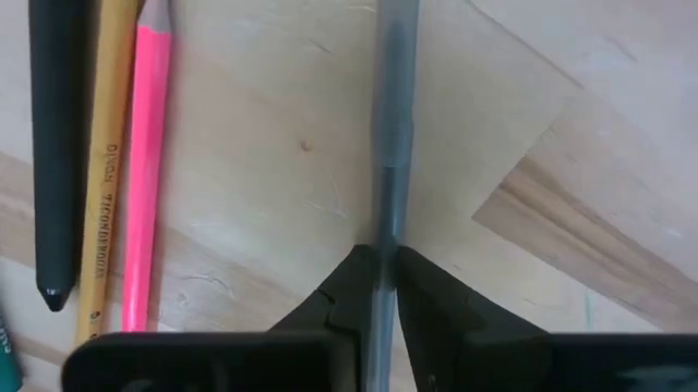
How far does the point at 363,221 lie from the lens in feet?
0.289

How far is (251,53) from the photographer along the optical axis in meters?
0.070

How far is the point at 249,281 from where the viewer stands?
9.5 centimetres

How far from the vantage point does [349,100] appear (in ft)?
0.243

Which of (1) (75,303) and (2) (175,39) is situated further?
(1) (75,303)

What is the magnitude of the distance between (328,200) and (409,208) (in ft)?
0.066

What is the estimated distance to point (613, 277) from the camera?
100mm

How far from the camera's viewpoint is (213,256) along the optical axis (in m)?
0.091

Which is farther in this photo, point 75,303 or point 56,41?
point 75,303

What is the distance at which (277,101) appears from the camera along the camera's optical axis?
0.074m

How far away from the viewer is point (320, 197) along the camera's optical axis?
0.083 metres

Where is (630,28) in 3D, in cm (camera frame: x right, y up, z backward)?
(5.7, 3.5, -7.2)

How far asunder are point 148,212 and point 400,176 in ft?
0.197

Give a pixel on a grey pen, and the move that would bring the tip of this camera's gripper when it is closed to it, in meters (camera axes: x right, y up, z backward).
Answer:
(390, 130), offset (-0.002, 0.034, 0.032)

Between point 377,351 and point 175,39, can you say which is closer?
point 175,39

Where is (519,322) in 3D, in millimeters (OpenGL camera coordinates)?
(30, -22, -62)

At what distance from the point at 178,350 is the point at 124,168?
61 millimetres
